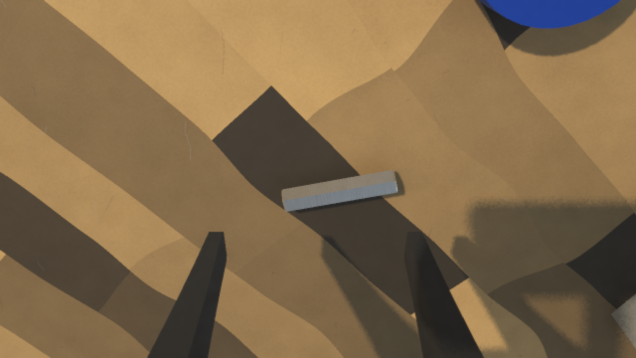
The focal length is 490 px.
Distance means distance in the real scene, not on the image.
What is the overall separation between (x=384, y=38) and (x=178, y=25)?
6.8 centimetres

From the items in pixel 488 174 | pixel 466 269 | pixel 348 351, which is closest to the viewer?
pixel 488 174

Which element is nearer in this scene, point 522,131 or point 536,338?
point 522,131

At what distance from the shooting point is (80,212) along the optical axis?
0.644 ft

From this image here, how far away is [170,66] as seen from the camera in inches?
6.58

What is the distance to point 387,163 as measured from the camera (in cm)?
18.4

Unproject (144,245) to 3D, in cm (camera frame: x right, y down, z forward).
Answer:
(-7.2, 2.7, 20.3)

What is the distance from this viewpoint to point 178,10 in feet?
0.520

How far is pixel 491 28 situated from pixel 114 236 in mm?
163

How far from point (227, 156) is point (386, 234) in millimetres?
70

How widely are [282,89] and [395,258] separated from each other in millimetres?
85

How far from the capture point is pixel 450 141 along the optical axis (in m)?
0.179

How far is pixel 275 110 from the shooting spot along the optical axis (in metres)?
0.174

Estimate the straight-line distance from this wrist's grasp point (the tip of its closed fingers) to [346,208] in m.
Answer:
0.061

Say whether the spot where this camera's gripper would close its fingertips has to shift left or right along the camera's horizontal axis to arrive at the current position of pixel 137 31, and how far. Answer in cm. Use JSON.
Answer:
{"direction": "left", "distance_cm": 5.9}

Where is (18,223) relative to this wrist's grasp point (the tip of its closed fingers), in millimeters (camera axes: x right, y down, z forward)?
(-121, 0, 65)

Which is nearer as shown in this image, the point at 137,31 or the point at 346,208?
the point at 137,31

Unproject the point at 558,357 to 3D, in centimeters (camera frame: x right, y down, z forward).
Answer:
(11.3, 8.4, 23.1)

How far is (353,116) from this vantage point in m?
0.175

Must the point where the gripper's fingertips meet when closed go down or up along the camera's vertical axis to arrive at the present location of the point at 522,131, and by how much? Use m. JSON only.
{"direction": "up", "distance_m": 0.035}

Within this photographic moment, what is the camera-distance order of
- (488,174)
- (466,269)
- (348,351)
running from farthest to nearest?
(348,351) > (466,269) > (488,174)

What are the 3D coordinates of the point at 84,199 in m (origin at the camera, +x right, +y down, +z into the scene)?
(-0.092, 0.008, 0.193)

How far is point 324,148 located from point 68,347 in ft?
0.524

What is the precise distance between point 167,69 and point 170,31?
0.013m

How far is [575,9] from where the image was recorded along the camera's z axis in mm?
138

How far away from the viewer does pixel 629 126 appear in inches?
6.90

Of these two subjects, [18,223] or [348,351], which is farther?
[348,351]
